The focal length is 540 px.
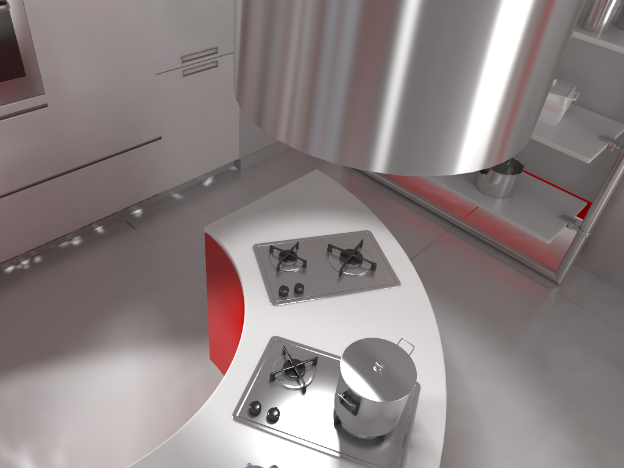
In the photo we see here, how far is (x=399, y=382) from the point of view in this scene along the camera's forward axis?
4.22 ft

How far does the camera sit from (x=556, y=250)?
348 centimetres

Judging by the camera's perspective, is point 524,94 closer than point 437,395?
Yes

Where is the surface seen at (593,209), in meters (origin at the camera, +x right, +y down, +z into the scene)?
(1.50, -0.13, 2.88)

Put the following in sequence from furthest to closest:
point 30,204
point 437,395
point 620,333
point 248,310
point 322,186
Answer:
point 620,333, point 30,204, point 322,186, point 248,310, point 437,395

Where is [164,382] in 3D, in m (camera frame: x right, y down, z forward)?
(-0.67, 0.68, 2.46)

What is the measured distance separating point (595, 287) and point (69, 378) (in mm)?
2921

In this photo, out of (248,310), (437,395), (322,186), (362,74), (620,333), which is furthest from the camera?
(620,333)

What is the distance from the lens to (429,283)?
3.13 metres

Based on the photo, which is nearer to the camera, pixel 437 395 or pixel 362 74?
pixel 362 74

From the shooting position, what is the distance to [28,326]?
2630 millimetres

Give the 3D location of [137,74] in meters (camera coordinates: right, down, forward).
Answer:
(-0.92, -0.84, 2.84)

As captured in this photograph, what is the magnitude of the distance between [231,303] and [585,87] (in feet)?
7.56

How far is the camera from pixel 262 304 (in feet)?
5.60

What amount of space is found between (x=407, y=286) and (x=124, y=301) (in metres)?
1.63

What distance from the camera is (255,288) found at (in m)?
1.76

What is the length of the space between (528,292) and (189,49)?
2.38 m

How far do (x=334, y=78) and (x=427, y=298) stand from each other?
1.11 meters

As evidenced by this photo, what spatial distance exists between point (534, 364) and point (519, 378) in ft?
0.45

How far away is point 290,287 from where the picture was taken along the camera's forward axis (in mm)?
1770

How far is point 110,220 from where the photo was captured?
10.7 feet

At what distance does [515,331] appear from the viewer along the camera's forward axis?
291 cm

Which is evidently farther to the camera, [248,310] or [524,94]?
[248,310]
